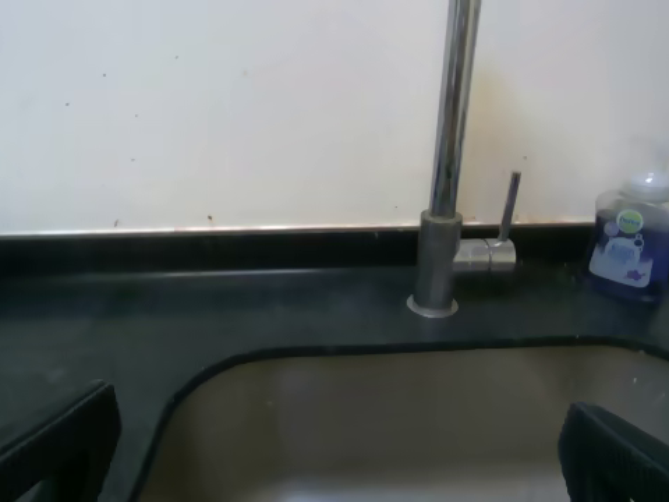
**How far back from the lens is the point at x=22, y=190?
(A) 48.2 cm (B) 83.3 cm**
(A) 48.2 cm

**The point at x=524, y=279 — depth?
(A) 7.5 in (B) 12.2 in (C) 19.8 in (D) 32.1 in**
(C) 19.8 in

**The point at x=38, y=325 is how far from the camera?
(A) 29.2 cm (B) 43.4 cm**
(B) 43.4 cm

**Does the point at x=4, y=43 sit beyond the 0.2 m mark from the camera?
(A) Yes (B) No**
(A) Yes

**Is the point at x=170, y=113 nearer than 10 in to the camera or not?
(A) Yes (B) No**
(B) No

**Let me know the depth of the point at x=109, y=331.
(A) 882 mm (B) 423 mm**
(B) 423 mm

